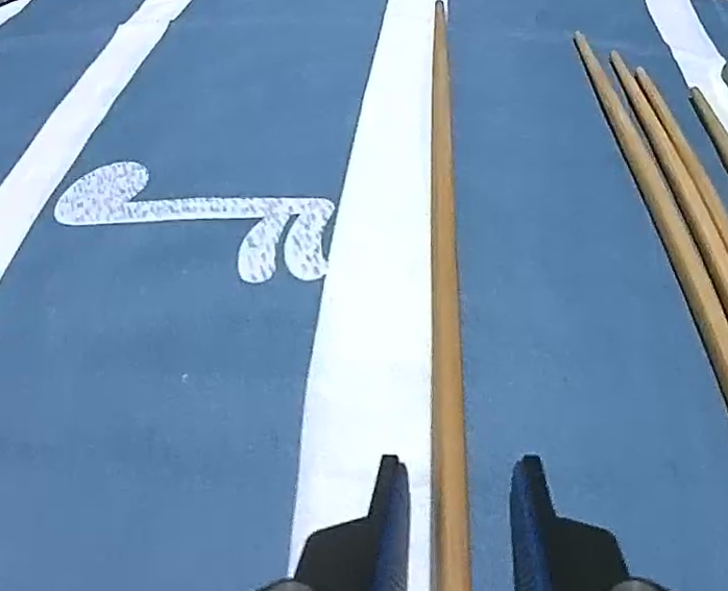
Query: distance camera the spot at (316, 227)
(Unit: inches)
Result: 7.3 in
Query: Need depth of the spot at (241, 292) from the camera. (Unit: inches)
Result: 6.7 in
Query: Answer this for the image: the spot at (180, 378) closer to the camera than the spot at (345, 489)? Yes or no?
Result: No
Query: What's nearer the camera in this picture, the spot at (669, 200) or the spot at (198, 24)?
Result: The spot at (669, 200)
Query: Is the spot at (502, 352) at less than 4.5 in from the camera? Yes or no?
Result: No
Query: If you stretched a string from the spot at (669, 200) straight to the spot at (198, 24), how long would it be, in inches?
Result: 9.0 in
